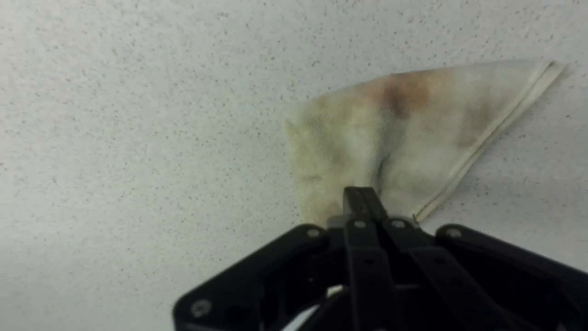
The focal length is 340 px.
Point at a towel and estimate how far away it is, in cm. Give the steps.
Position in the image: (392, 134)
Edges: (421, 70), (437, 206)
Span in pixels = sqrt((437 - 421)^2 + (206 - 70)^2) = 137 px
Physical span: about 11.8 cm
Distance = focal length * physical span / span in pixels = 340 * 11.8 / 137 = 29.3 cm
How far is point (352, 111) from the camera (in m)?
0.269
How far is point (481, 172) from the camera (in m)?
0.287
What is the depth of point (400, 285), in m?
0.101
